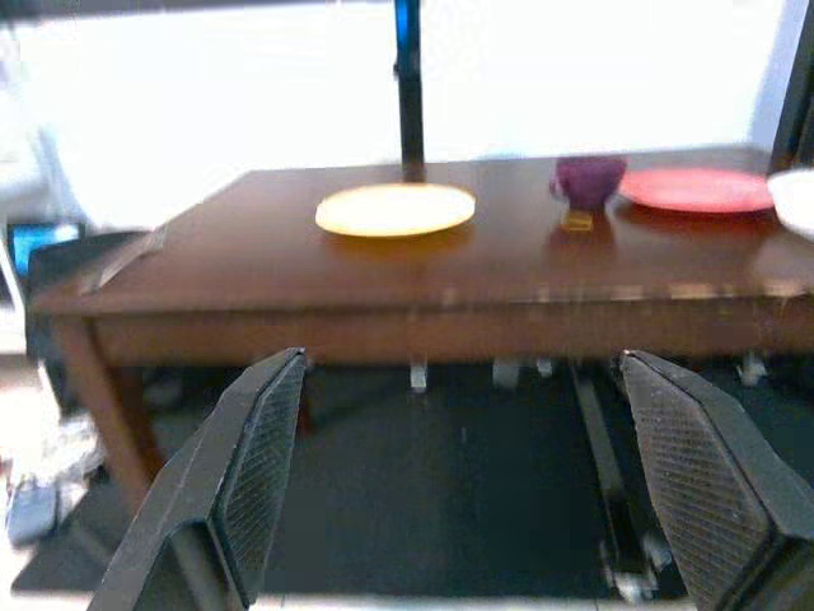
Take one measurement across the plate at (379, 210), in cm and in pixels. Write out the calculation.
Actual size ≈ 20.5 cm
Edge pixels: (317, 210), (473, 210)
Apparent size = 473 - 317 = 156 px
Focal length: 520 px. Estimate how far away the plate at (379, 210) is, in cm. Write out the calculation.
Depth = focal length * actual size / apparent size = 520 * 20.5 / 156 = 68.3 cm
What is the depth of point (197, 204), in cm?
79.7
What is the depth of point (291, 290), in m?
0.49
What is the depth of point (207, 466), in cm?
7.2
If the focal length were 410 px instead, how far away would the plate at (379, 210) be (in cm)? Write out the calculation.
Depth = focal length * actual size / apparent size = 410 * 20.5 / 156 = 53.9 cm
